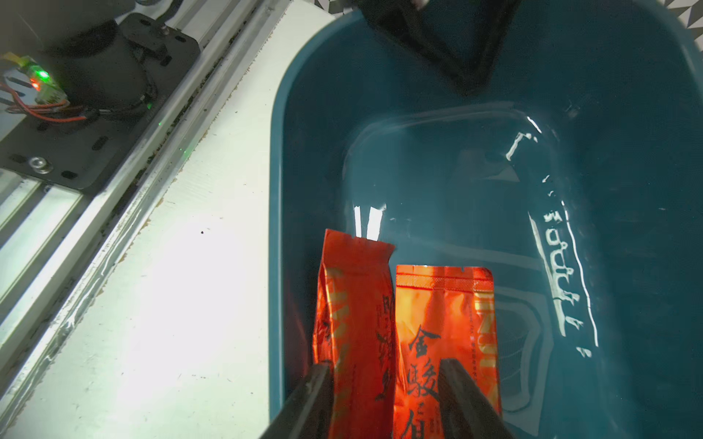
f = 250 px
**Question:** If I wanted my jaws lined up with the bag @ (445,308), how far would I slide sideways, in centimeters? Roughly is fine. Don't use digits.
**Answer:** three centimetres to the right

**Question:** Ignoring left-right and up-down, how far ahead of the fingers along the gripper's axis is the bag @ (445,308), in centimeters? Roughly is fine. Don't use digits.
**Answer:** three centimetres

